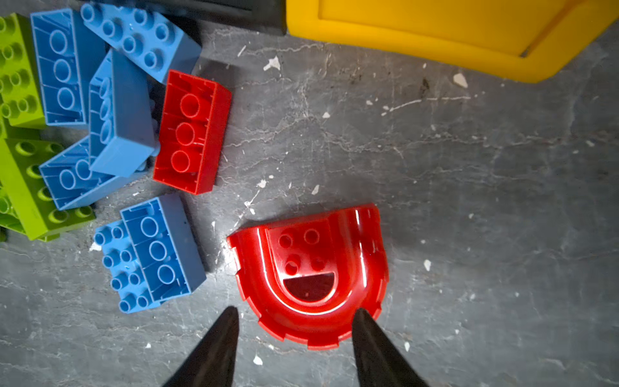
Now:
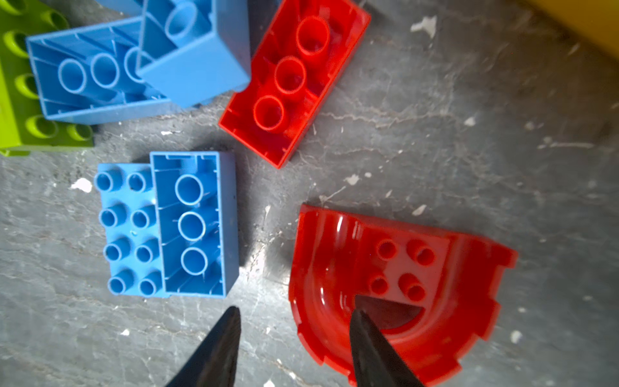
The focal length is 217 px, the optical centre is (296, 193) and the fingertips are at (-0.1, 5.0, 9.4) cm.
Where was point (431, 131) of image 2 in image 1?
[302, 131]
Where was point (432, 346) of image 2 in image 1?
[356, 298]
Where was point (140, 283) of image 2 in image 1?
[137, 300]
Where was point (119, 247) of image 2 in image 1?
[119, 279]
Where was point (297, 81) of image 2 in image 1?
[190, 136]
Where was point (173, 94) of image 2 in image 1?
[116, 172]
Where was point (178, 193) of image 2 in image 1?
[144, 231]
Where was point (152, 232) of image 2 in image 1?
[135, 262]
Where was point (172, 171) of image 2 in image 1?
[138, 218]
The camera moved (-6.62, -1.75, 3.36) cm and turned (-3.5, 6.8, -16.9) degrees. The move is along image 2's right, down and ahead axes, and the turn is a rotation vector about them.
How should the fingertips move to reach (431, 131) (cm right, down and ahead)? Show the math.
Match in image 1: (302, 131)
Lens distortion: small
Without the rotation = (302, 131) rotated by (3.5, -6.8, 16.9) degrees = (297, 117)
Disparity in x = 297 - 431 = -134 px
Pixels from centre = 297 - 296 = 1 px
Depth = (focal length * move right - pixels from centre * move ahead) / disparity = (217 * (-6.62) - 1 * 3.36) / (-134) = (-1436.54 - 3.36) / (-134) = -1439.9 / (-134) = 10.7 cm
Right of the camera ≈ 6.7 cm
Down from the camera ≈ -2.9 cm
Offset = (right, down, depth) - fingertips = (6.7, -2.9, 10.7) - (-0.1, 5.0, 9.4) = (6.8, -7.9, 1.3) cm
Between the fingers? no
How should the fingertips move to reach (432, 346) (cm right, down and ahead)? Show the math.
Match in image 1: (356, 298)
Lens distortion: small
Without the rotation = (356, 298) rotated by (3.5, -6.8, 16.9) degrees = (299, 289)
Disparity in x = 299 - 432 = -133 px
Pixels from centre = 299 - 296 = 3 px
Depth = (focal length * move right - pixels from centre * move ahead) / disparity = (217 * (-6.62) - 3 * 3.36) / (-133) = (-1436.54 - 10.08) / (-133) = -1446.62 / (-133) = 10.9 cm
Right of the camera ≈ 6.9 cm
Down from the camera ≈ 7.2 cm
Offset = (right, down, depth) - fingertips = (6.9, 7.2, 10.9) - (-0.1, 5.0, 9.4) = (7.0, 2.2, 1.5) cm
Between the fingers? no
